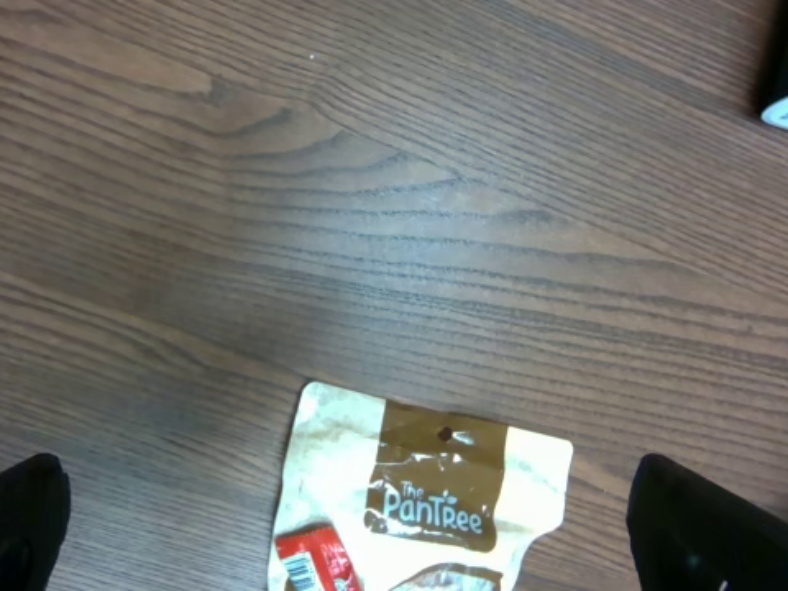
To aim at the barcode @ [299, 567], where should the TCP go, across and up or down? Use a full sentence.
The lateral and vertical move bringing the gripper in line with the barcode @ [299, 567] is 0.020 meters left and 0.165 meters down.
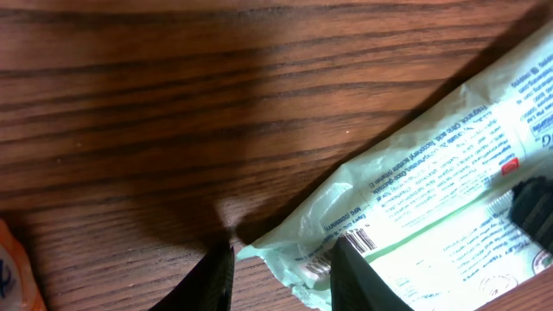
To aim at the green wipes pack @ [413, 199], where should the TCP go, across and up or down? Use a full sentence.
The lateral and vertical move bringing the gripper in line with the green wipes pack @ [413, 199] is 0.046 meters right and 0.018 meters up.
